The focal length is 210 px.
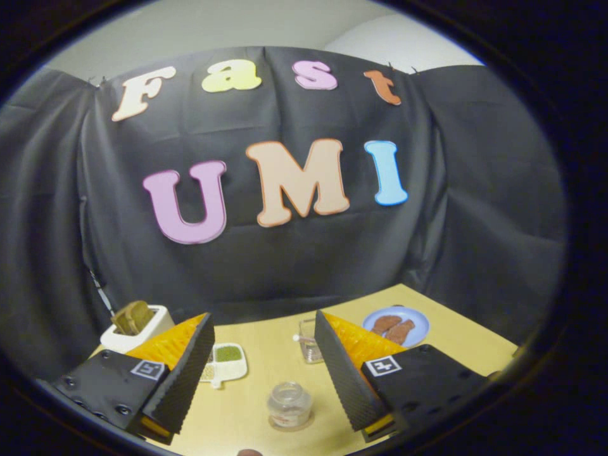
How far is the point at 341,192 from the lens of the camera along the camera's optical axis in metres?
0.756

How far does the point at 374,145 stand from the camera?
0.794 m

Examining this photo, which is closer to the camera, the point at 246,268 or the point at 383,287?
the point at 246,268

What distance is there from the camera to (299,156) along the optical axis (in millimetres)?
700

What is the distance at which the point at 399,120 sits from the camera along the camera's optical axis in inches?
33.29

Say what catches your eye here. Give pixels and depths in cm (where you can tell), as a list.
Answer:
- bottle [289, 406]
- cup [308, 348]: 39.5 cm

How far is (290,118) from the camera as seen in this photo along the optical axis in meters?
0.682

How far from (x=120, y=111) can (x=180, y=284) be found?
35.21 inches

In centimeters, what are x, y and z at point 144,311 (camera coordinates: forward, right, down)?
(34.0, -36.3, 22.7)

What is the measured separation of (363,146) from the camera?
2.554 feet

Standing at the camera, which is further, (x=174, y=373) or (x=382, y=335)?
(x=382, y=335)

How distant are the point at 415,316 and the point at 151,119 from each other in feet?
3.963

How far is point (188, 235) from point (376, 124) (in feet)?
3.087

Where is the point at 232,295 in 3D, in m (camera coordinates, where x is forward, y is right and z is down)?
(0.680, -0.253, 0.280)

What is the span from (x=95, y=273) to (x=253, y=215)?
694 millimetres

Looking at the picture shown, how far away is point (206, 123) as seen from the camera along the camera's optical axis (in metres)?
0.598

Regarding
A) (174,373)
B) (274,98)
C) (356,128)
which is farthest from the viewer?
(356,128)

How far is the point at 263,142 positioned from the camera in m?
0.660
